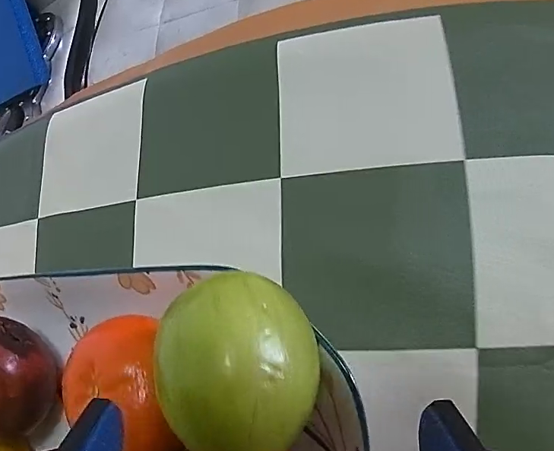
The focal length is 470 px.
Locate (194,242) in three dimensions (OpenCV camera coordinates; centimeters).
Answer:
(-3.8, 0.7, 21.5)

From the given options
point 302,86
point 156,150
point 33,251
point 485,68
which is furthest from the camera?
point 33,251

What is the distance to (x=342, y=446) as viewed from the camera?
0.152 metres

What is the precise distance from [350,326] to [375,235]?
0.124 feet

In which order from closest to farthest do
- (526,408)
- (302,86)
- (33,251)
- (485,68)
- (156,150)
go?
(526,408) → (485,68) → (302,86) → (156,150) → (33,251)

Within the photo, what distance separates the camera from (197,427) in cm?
12.2

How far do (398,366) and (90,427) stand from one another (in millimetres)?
120

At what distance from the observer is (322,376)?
6.22 inches

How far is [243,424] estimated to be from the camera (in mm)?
119

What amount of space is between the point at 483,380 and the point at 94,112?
0.246 meters

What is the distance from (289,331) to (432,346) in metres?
0.071

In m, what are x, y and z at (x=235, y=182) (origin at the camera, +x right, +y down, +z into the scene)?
(-0.019, -0.020, 0.213)

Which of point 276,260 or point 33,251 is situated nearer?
point 276,260

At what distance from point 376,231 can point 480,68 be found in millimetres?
87

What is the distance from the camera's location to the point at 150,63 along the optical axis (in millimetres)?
269

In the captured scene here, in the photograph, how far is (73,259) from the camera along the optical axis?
0.243m

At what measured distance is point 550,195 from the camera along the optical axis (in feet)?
0.533

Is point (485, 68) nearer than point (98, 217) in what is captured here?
Yes

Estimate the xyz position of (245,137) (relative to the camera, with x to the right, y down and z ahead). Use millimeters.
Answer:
(-14, -41, 217)

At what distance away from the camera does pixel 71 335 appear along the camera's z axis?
22.2cm

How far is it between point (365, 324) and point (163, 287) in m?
0.084

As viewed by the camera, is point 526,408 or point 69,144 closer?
point 526,408

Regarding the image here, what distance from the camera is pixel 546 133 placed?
0.167 metres
